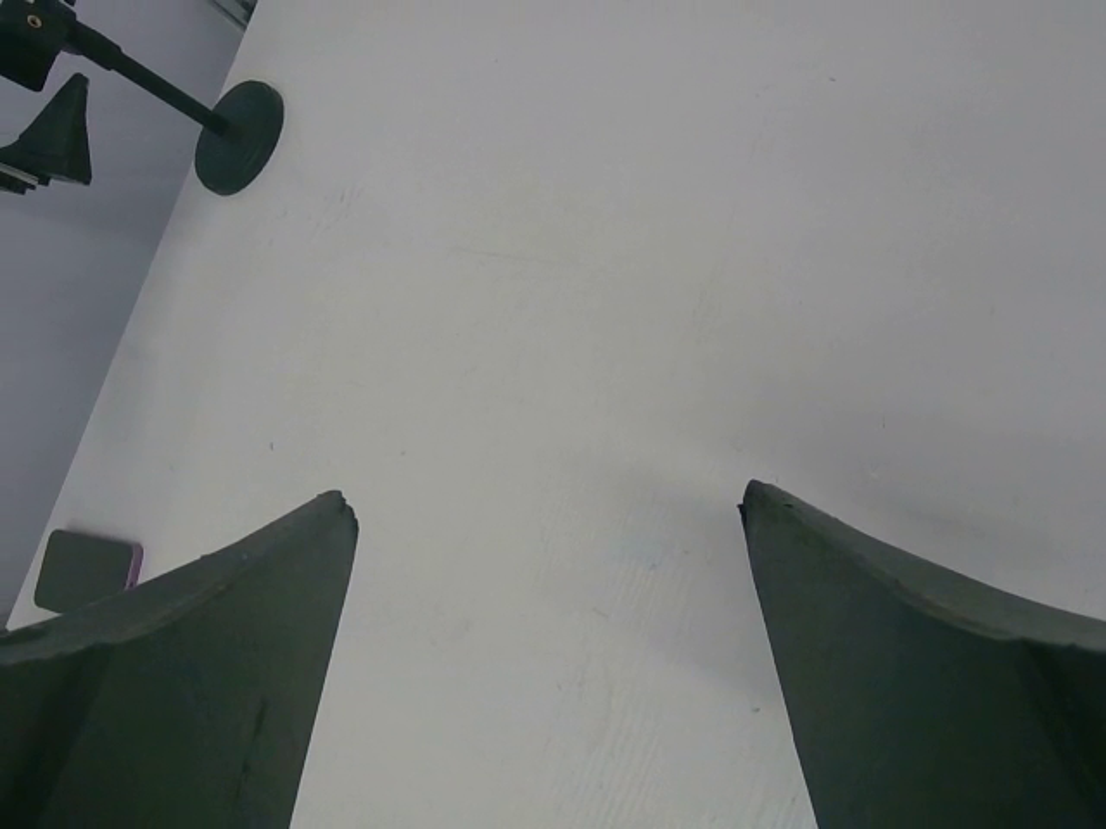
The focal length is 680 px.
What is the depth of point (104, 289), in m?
0.715
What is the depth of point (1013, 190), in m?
0.287
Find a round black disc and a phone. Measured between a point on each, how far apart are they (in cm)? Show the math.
Round black disc: pixel (232, 159), depth: about 61.8 cm
Phone: pixel (87, 569), depth: about 59.0 cm
Gap across the image: about 39.0 cm
Depth gap = 61.8 - 59.0 = 2.8 cm
Straight-line distance = sqrt(gap across the image^2 + depth gap^2) = sqrt(39.0^2 + 2.8^2) = 39.1 cm
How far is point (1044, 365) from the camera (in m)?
0.266
